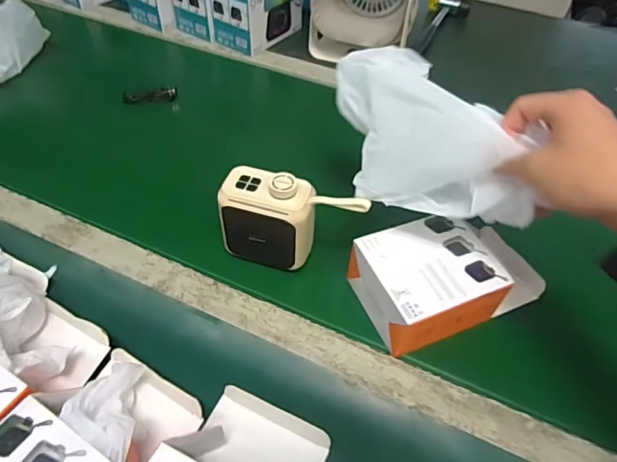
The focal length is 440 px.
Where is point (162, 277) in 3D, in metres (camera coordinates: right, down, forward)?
(-0.147, 0.046, 0.446)

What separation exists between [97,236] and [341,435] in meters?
0.325

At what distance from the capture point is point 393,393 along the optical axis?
37.9 centimetres

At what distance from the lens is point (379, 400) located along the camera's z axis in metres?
0.365

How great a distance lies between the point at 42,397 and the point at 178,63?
696 mm

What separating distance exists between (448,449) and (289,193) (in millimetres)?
248

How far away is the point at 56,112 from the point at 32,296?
0.493 meters

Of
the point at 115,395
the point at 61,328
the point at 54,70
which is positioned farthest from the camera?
the point at 54,70

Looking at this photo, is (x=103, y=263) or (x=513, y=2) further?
(x=513, y=2)

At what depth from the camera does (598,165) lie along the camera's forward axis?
0.895 ft

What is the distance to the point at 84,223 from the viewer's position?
0.494 metres

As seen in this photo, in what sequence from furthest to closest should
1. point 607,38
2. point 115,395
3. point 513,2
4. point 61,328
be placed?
point 513,2
point 607,38
point 61,328
point 115,395

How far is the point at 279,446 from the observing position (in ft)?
1.115

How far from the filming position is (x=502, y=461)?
344 millimetres

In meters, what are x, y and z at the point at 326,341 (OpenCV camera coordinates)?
(0.017, 0.101, 0.408)

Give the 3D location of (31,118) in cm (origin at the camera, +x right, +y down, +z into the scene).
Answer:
(-44.7, -18.2, 71.8)

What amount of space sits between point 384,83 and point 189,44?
0.534 metres

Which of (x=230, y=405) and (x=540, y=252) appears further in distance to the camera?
(x=540, y=252)

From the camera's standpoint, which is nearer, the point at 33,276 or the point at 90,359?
the point at 90,359

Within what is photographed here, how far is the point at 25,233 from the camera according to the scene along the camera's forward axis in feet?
1.546

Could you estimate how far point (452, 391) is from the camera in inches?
15.04

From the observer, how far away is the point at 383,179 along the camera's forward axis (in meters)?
0.380

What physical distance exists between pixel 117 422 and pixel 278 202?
8.43 inches
